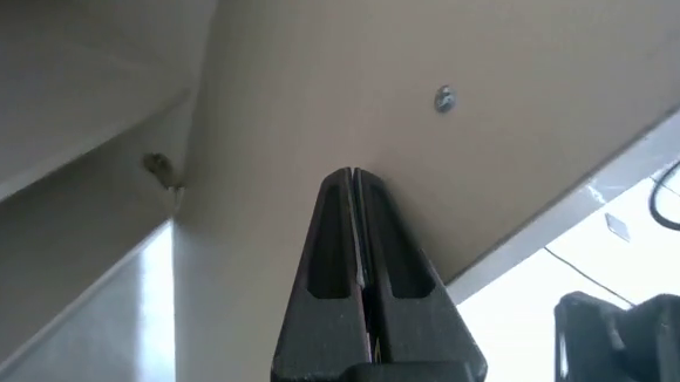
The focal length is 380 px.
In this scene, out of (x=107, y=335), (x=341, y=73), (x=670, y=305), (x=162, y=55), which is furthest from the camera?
(x=107, y=335)

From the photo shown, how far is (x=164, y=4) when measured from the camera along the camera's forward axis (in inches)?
15.78

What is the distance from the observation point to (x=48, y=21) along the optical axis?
0.403 m

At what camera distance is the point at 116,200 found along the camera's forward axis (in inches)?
23.03

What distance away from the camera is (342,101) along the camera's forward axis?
189 millimetres

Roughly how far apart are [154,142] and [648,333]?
0.597 m

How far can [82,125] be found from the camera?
0.341 m

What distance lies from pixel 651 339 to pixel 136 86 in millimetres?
558

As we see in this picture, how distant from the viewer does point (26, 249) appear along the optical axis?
0.488 meters

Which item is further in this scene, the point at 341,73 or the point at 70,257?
the point at 70,257

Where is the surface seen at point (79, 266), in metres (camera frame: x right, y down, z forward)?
(-0.361, 0.105, 0.506)

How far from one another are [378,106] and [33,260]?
0.546 metres

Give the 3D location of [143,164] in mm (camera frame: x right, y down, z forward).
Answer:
(-292, -39, 554)

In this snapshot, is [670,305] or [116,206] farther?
[116,206]

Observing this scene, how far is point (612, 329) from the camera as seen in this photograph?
370 mm

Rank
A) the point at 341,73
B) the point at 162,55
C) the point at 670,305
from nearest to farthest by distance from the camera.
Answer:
the point at 341,73, the point at 670,305, the point at 162,55

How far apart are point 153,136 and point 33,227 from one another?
21.1 cm

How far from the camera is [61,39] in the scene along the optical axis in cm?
39.4

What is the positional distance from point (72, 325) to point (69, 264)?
135 millimetres

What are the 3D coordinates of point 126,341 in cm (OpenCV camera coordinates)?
(-34.4, 24.2, 58.7)

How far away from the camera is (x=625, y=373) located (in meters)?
0.357

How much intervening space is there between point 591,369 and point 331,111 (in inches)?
14.30

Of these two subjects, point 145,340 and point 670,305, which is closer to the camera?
point 670,305
